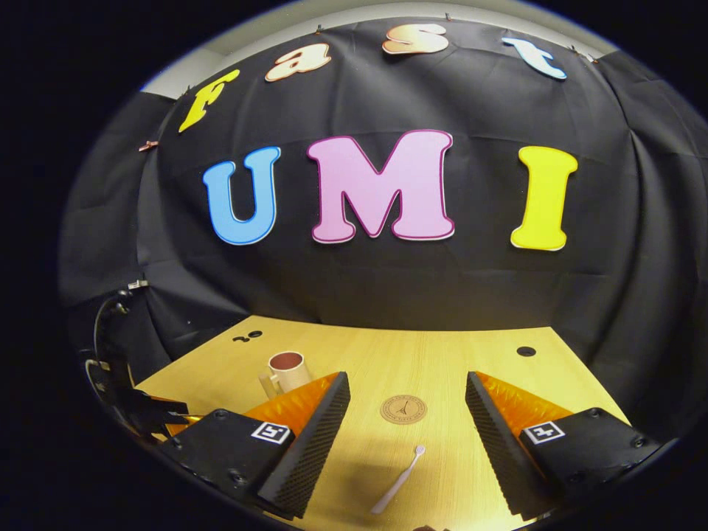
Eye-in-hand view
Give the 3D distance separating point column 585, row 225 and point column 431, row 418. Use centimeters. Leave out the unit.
64
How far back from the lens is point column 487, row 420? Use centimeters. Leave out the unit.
8
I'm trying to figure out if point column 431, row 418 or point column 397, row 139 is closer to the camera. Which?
point column 431, row 418
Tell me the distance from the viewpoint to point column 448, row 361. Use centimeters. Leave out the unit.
48
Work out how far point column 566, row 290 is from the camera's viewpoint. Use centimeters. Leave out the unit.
45
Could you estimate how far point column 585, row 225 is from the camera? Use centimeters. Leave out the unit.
38
